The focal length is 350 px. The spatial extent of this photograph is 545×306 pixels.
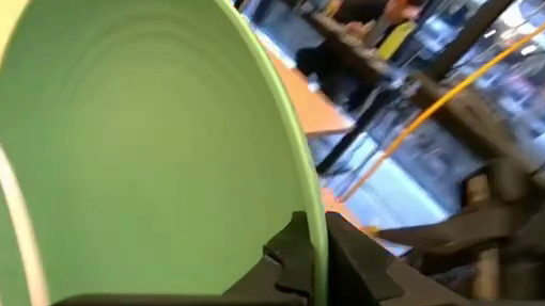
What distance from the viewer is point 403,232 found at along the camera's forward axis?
24.9 centimetres

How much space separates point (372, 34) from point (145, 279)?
232.1 centimetres

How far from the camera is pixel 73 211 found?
17.7 cm

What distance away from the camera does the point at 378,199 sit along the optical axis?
2535mm

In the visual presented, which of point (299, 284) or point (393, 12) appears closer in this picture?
point (299, 284)

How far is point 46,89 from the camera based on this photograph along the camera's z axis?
0.581ft

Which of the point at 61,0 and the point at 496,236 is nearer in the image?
the point at 61,0

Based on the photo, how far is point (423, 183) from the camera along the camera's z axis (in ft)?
9.889

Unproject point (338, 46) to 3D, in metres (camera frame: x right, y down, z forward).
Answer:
(0.397, -0.643, 2.114)

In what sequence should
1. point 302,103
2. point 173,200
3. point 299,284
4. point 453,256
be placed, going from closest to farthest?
point 299,284 < point 173,200 < point 453,256 < point 302,103

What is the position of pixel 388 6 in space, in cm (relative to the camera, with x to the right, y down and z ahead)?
(74.7, -94.0, 225.3)

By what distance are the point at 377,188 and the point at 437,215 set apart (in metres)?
0.672

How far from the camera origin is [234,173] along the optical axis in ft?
0.433

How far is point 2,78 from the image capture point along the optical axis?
17.7cm

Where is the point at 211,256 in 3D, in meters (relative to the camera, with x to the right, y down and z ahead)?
(-0.025, 0.043, 0.140)

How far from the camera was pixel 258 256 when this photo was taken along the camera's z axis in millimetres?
125

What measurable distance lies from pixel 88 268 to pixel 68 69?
0.099 meters

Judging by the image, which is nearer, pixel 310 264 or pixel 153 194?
pixel 310 264

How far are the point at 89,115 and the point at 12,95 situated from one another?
44 millimetres

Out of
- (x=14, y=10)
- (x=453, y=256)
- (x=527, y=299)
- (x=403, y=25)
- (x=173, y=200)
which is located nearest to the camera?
(x=173, y=200)

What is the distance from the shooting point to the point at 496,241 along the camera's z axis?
0.769 feet

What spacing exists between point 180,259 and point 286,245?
8.8 cm

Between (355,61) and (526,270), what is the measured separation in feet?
6.426
